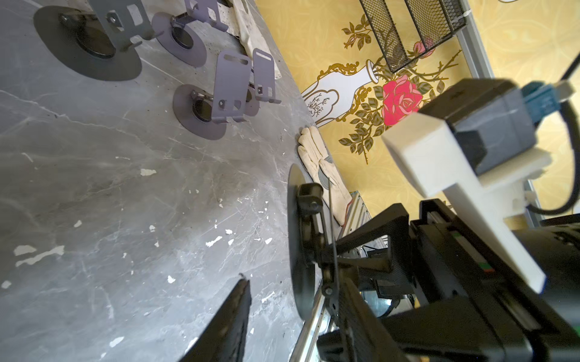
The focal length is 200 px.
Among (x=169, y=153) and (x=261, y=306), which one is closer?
(x=169, y=153)

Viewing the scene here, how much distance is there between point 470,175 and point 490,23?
61.4 centimetres

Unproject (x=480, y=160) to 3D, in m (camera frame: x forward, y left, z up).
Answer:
(0.080, -0.074, 0.006)

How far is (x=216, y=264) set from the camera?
251 millimetres

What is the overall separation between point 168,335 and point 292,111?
479 millimetres

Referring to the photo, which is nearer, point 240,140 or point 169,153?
point 169,153

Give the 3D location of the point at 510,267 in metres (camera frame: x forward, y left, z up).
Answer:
(0.097, -0.106, -0.042)

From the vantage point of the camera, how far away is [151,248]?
0.206 m

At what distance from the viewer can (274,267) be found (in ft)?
1.052

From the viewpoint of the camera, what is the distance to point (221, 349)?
0.062 m

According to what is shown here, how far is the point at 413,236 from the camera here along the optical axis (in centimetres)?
15.8

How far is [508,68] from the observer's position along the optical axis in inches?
18.25

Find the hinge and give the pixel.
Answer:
(309, 196)

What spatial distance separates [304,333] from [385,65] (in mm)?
622

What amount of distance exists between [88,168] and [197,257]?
0.134 m

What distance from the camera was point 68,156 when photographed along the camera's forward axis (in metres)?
0.181

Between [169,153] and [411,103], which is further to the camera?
[411,103]

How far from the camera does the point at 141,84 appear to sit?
253mm
